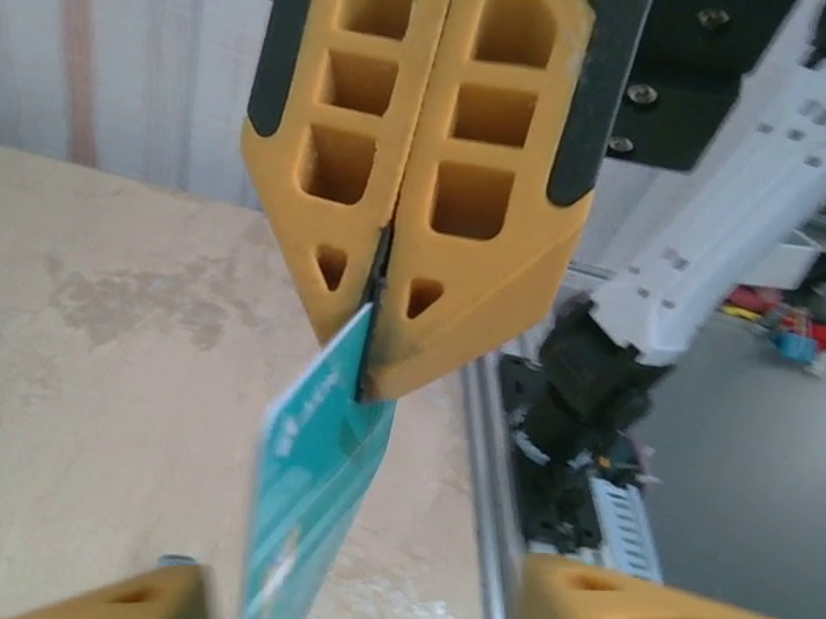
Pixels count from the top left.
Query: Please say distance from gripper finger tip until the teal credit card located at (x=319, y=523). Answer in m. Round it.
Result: 0.01 m
